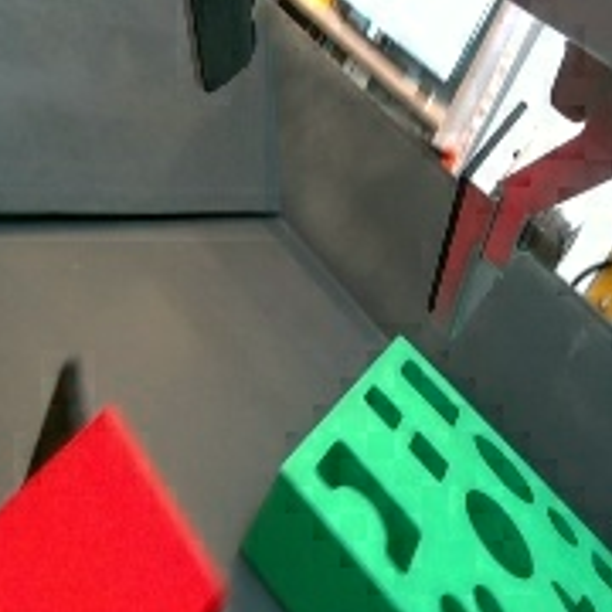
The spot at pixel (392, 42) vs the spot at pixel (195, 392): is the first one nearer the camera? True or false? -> False
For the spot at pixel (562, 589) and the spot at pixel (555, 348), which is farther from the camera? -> The spot at pixel (555, 348)
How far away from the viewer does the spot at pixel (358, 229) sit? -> 60.2 cm
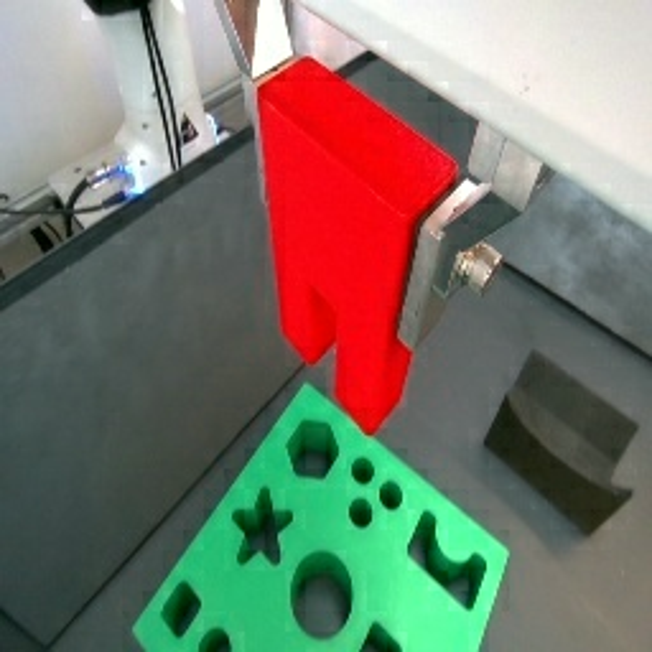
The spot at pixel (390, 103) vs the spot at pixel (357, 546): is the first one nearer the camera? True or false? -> False
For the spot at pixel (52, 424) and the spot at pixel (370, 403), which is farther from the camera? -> The spot at pixel (52, 424)
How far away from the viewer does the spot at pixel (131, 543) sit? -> 39.5 cm
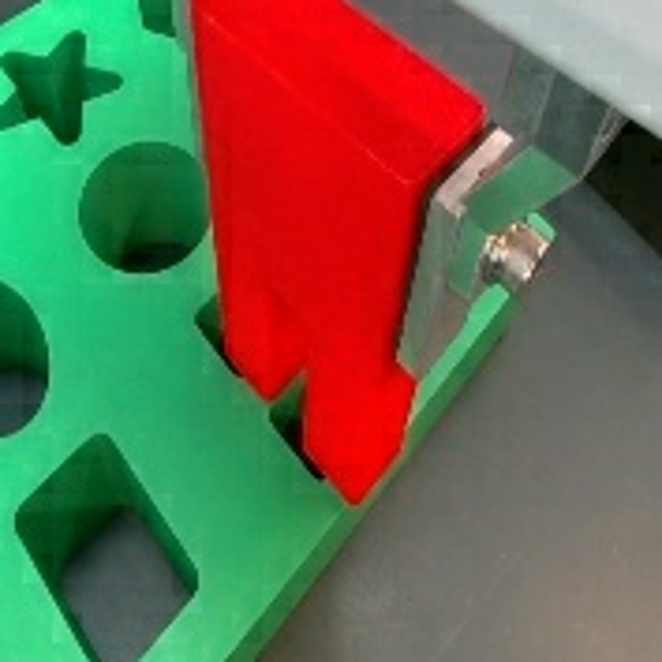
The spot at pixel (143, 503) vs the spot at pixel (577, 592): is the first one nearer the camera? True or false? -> True
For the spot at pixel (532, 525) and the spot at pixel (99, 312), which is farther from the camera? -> The spot at pixel (532, 525)
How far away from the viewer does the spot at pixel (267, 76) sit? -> 11.9 cm
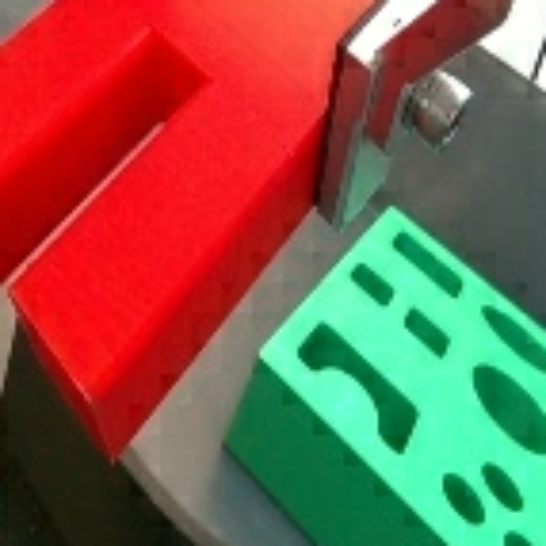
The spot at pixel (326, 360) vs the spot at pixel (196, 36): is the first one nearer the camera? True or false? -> False
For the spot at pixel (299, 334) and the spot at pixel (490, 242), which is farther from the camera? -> The spot at pixel (490, 242)
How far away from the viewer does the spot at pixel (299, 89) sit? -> 12.1 cm
